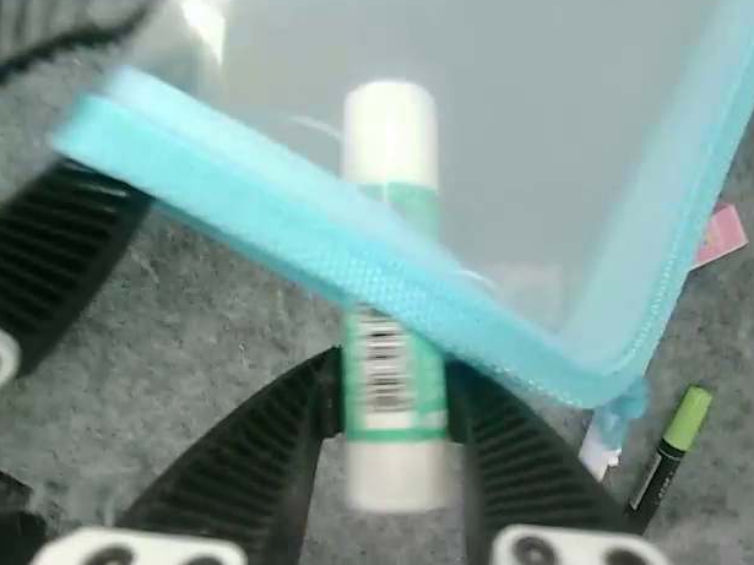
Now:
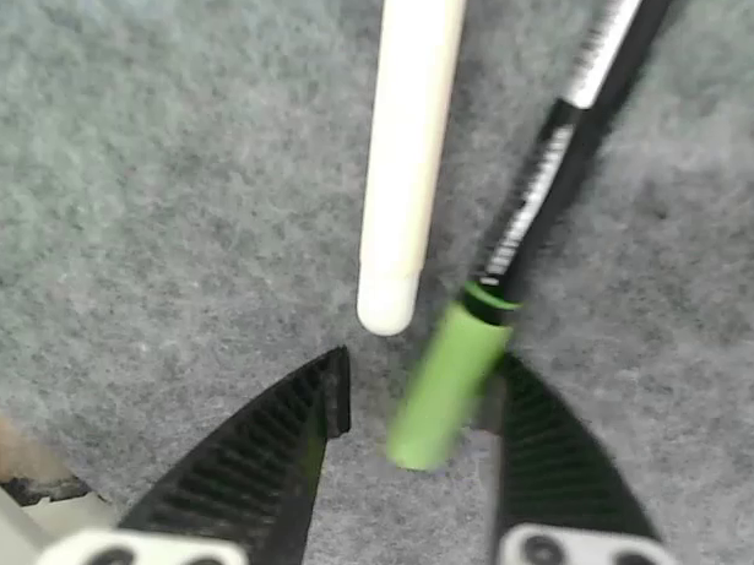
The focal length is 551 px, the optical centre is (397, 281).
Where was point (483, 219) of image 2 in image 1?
hidden
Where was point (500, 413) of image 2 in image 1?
on the gripper
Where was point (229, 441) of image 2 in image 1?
on the gripper
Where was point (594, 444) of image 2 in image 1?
on the gripper
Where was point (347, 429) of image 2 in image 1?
on the gripper
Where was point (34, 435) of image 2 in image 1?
out of view
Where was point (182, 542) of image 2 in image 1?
on the gripper
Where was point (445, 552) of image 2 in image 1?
out of view
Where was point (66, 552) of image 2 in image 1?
on the gripper
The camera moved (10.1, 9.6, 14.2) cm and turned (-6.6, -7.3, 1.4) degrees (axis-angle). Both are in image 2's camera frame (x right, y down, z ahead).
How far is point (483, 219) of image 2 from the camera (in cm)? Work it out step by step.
In image 1: hidden, so can't triangulate
Estimated depth ~ 10.9 cm
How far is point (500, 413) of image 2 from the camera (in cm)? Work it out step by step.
In image 1: it moves with the camera, so can't triangulate
Estimated depth ~ 10.7 cm
